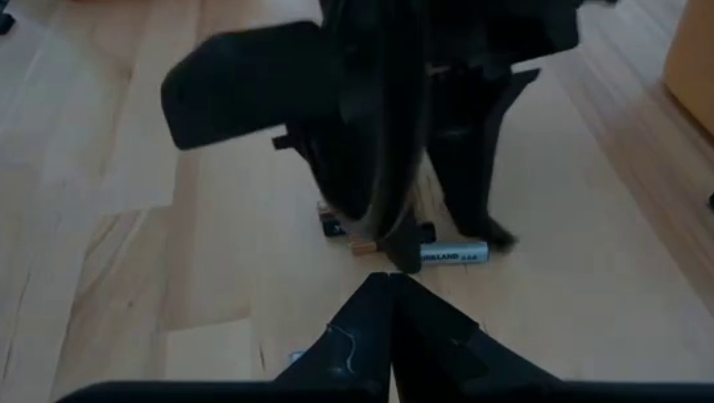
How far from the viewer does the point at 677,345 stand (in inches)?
7.17

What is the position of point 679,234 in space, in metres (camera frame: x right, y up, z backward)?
(0.158, -0.016, -0.214)

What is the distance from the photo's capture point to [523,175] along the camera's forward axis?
243 millimetres

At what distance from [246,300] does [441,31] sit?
0.15m

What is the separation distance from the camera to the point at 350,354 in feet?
0.21

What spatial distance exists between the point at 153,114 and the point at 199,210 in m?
0.10

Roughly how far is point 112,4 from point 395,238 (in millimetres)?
387

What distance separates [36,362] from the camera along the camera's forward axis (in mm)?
194

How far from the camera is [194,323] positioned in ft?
0.66

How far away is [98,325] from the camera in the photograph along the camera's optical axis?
0.668 ft

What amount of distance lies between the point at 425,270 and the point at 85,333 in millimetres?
169

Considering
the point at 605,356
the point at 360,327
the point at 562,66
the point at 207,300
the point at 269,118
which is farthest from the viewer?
the point at 562,66

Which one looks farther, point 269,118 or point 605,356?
point 605,356

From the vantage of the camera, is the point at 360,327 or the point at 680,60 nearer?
the point at 360,327

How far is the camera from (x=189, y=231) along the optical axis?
235 millimetres

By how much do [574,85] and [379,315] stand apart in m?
0.27

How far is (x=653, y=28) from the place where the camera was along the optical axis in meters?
0.32

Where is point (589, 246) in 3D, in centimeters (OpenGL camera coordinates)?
(11.4, -2.2, -21.3)

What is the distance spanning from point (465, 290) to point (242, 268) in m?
0.11

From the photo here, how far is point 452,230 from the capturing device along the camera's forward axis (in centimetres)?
22.4

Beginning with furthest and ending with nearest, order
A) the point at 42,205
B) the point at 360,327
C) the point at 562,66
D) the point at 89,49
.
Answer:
1. the point at 89,49
2. the point at 562,66
3. the point at 42,205
4. the point at 360,327

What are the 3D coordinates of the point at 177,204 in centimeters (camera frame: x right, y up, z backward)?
(-10.5, -0.2, -24.7)

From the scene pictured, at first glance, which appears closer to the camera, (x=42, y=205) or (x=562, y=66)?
(x=42, y=205)
